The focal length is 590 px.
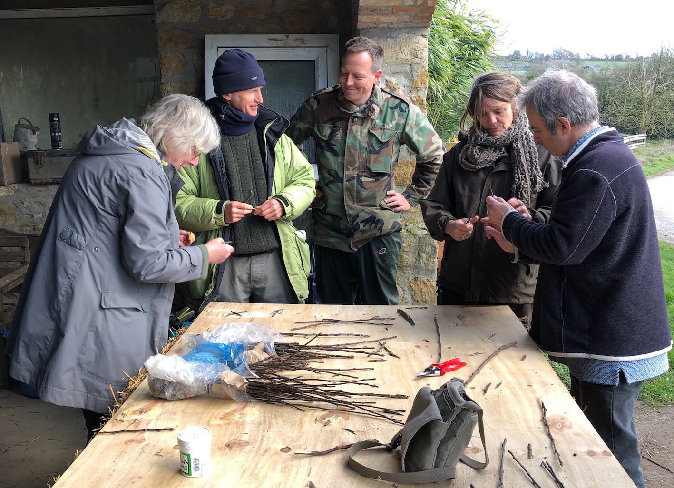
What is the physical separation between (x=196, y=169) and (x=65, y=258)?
1209 millimetres

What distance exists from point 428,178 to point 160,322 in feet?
6.87

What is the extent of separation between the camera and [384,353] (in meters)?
2.20

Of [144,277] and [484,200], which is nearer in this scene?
[144,277]

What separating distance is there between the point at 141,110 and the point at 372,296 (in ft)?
12.8

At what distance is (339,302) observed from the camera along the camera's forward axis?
386 cm

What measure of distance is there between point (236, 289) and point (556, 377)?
71.3 inches

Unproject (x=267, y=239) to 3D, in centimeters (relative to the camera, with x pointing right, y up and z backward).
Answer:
(-38, 2, -324)

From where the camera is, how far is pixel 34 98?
249 inches

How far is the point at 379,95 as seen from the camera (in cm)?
370

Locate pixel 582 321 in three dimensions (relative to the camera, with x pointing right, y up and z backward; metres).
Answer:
(0.86, -0.27, -2.06)

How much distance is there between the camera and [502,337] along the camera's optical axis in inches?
91.8

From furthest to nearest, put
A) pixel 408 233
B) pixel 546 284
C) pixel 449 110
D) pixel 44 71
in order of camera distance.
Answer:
pixel 449 110 > pixel 44 71 > pixel 408 233 > pixel 546 284

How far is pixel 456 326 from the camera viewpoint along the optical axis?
8.14ft

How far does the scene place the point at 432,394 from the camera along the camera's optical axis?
154 centimetres

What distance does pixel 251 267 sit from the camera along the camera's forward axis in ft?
10.6

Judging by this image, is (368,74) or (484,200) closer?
(484,200)

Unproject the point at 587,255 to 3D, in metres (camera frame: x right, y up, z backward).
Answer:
(0.84, -0.04, -1.99)

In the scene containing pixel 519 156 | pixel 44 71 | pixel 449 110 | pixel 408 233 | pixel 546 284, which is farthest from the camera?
pixel 449 110

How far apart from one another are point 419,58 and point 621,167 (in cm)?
278

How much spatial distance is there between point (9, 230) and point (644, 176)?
5.45 m

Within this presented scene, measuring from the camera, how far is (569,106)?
81.8 inches
